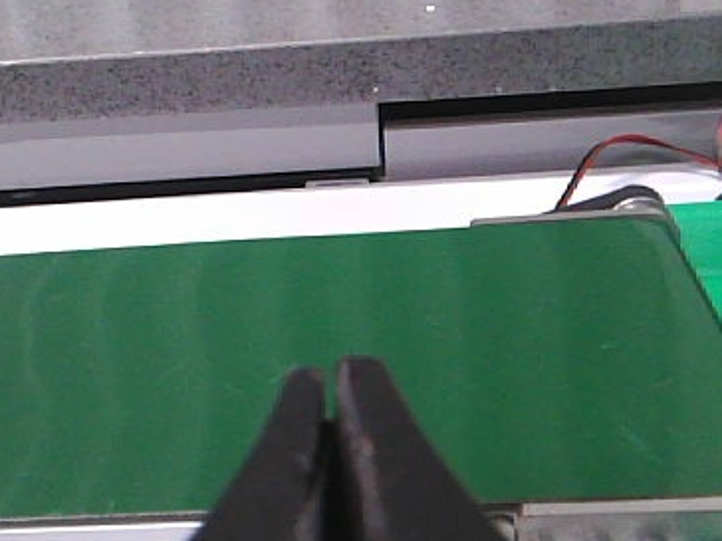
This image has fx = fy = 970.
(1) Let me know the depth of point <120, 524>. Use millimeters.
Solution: 273
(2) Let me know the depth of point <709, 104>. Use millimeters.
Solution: 559
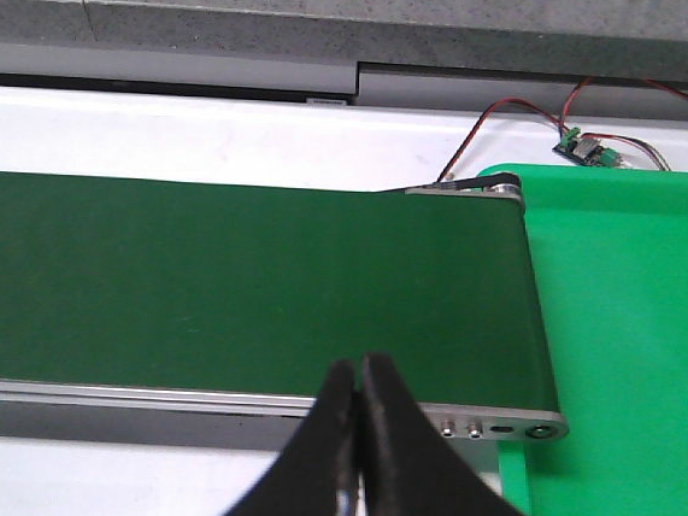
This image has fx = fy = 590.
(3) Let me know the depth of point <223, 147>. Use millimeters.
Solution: 513
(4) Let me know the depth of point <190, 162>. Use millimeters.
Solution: 500
